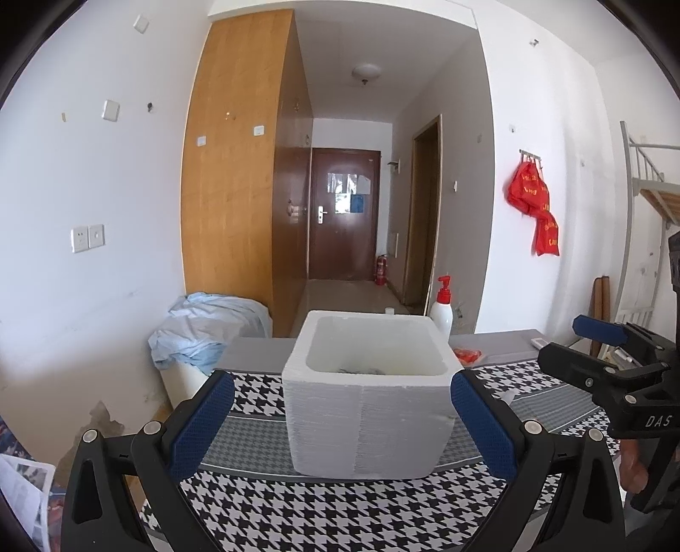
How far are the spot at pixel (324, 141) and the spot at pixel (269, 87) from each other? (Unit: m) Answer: 2.591m.
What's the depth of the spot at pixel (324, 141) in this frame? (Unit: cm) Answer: 343.1cm.
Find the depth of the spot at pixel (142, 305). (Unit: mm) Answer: 996mm.
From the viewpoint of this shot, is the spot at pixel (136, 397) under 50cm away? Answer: No.
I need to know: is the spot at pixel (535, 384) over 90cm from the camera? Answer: No.
